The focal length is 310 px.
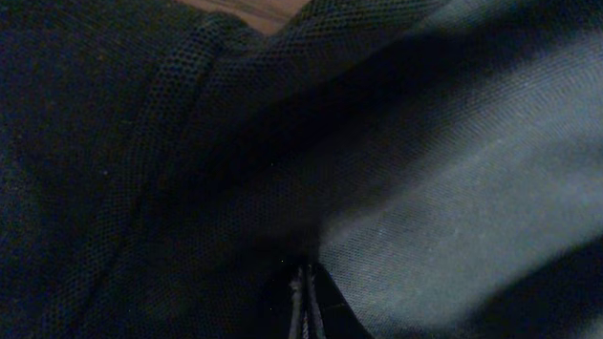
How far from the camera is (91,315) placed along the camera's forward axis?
0.086m

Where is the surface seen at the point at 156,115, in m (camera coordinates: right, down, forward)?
(-0.035, -0.013, 0.075)

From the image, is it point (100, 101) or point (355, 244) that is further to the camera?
point (355, 244)

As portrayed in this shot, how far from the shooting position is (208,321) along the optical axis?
94 mm

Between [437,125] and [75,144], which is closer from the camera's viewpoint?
[75,144]

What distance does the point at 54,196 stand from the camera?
78mm

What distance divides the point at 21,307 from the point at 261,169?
0.239ft

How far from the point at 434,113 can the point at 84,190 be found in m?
0.099

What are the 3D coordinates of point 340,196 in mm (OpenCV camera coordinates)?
(12, 8, 94)

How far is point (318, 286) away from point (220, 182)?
0.126 ft

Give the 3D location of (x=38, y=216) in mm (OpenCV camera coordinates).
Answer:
(-66, 12, 78)

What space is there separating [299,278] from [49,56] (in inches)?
3.16

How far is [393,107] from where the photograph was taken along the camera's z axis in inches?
3.65

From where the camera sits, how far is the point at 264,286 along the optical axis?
9.6 centimetres

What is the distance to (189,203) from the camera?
85 mm

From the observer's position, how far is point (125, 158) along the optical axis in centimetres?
7.7

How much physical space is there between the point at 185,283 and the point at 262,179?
0.038m

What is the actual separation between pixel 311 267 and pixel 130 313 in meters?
0.054

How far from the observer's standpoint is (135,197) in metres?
0.080

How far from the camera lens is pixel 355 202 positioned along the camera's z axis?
0.097 meters

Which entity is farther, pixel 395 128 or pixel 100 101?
pixel 395 128
